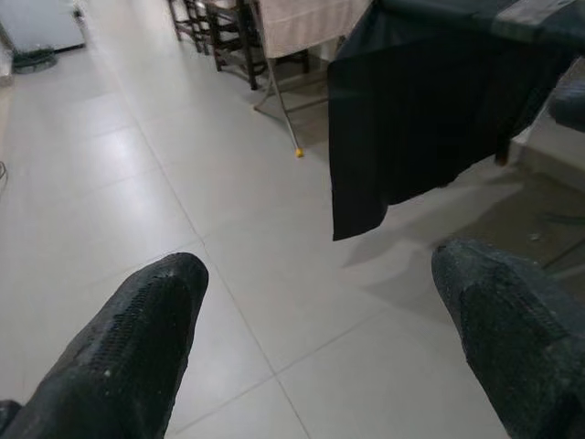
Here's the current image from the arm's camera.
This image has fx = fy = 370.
Prompt: Give me the range from the camera to the point at (x=414, y=172).
A: 129.5cm B: 87.0cm C: 192.7cm D: 286.7cm
Response: B: 87.0cm

Prompt: How far into the scene is the point at (x=365, y=216), counting from the camera?
A: 89.0cm B: 187.9cm
Response: A: 89.0cm

Prompt: So is the point at (x=154, y=343) further from the camera than 3cm, would you say?
A: No B: Yes
Response: B: Yes

Prompt: Is the point at (x=565, y=389) at a shallower depth than the point at (x=369, y=207)?
A: Yes B: No
Response: A: Yes

Prompt: How far away does the point at (x=529, y=405) sit from the point where this was shot?
A: 28.6cm B: 6.4cm C: 13.5cm D: 3.0cm
Response: B: 6.4cm

Prompt: How much distance separates the camera from the point at (x=312, y=327)?
A: 92.7cm B: 61.8cm
Response: A: 92.7cm

